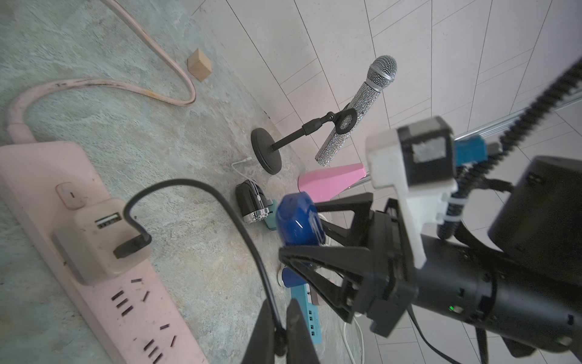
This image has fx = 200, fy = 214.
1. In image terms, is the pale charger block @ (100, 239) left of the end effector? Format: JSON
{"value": true}
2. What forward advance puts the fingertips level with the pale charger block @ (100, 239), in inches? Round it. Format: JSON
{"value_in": 2}
